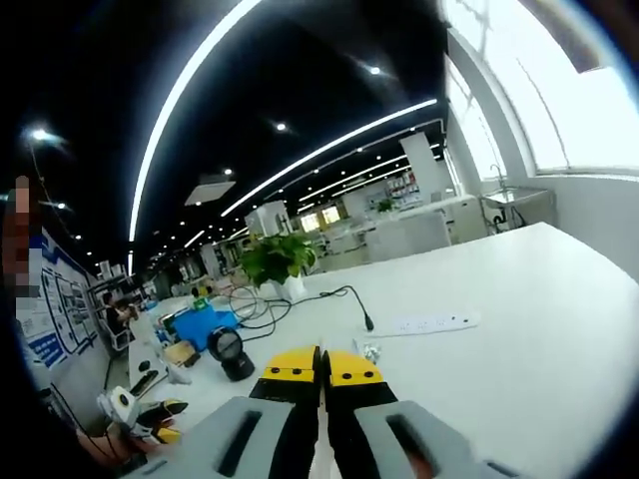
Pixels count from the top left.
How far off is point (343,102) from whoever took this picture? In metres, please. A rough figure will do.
2.9m
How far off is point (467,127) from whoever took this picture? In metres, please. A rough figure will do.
2.6m
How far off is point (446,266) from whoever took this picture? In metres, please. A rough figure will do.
0.7m
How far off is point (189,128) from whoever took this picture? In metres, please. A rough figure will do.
2.0m
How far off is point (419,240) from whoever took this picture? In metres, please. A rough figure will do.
1.0m
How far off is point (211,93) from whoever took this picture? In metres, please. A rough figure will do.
1.7m
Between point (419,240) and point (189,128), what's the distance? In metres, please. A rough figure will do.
3.0m
